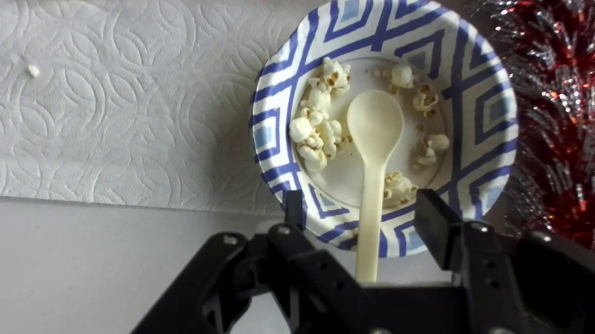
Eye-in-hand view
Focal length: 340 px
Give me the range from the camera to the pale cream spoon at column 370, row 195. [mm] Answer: 188 mm
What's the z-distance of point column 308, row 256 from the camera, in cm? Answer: 10.0 cm
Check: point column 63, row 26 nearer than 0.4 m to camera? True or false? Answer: True
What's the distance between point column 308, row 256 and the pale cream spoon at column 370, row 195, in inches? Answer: 3.8 in
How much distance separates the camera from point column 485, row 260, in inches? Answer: 3.8 in
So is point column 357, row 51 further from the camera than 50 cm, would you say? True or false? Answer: False
